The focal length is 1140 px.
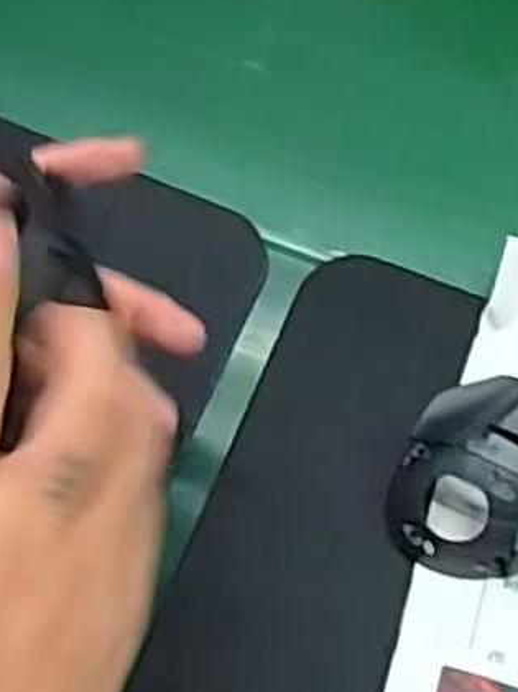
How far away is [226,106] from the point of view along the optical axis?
1.736 ft

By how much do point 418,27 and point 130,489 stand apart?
1.037ft

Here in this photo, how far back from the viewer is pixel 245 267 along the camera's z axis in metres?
0.498

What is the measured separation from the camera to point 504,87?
1.745ft

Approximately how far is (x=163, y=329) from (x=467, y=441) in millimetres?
134

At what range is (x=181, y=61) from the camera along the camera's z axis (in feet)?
1.775

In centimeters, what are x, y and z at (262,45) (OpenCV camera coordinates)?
(0.2, -14.5, 54.1)

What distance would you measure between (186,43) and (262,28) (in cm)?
3.7

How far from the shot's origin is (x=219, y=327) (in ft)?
1.607

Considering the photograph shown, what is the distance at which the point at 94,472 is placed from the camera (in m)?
0.305

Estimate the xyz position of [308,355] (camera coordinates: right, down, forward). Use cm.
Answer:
(2.1, 0.4, 48.1)

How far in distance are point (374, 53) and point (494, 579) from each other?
252mm

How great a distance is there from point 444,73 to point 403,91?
2.2 centimetres

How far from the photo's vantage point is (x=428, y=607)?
0.450m

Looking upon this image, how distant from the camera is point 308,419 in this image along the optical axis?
0.472 metres

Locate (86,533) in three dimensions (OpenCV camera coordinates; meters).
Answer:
(-0.046, 0.050, 0.308)

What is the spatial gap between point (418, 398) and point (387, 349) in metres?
0.025

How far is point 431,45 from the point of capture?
0.540m
